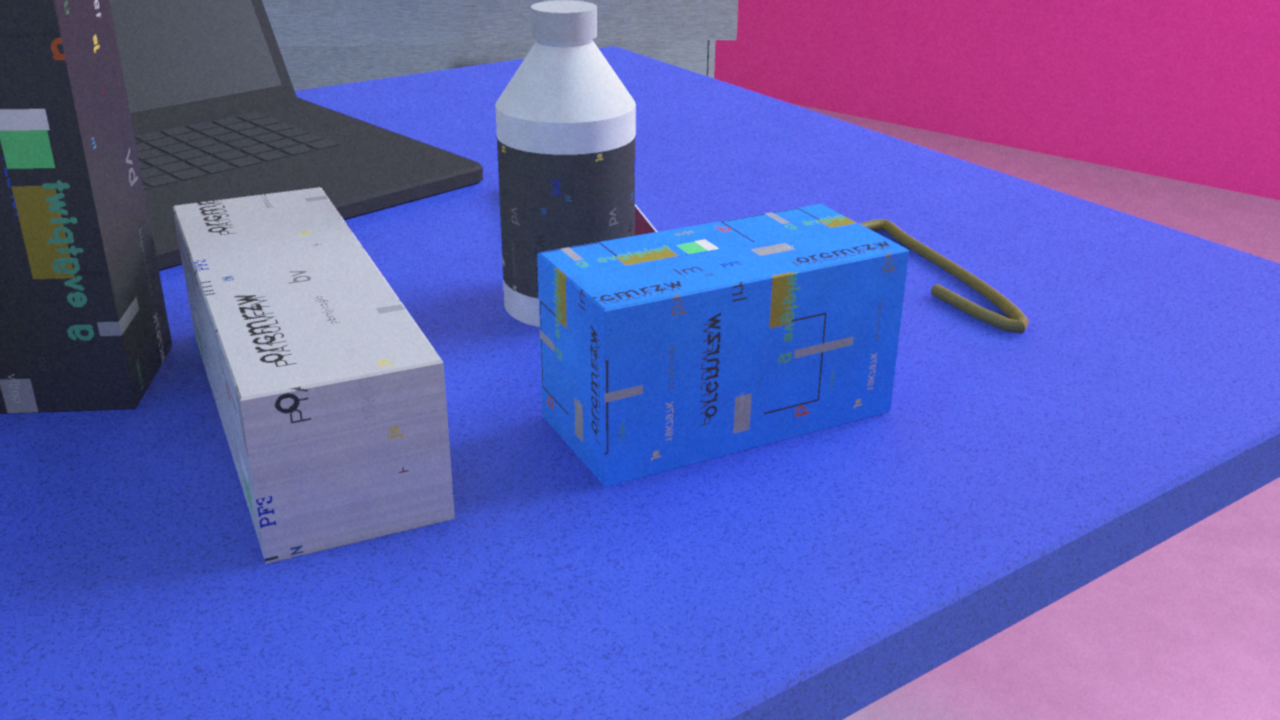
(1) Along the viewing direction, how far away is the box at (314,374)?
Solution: roughly 40.1 centimetres
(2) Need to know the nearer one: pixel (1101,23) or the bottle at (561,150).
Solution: the bottle at (561,150)
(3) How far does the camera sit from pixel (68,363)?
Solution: roughly 49.8 centimetres
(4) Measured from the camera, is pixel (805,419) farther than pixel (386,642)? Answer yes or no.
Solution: yes
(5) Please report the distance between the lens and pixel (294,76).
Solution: roughly 169.8 centimetres
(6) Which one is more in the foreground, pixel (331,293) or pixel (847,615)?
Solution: pixel (847,615)
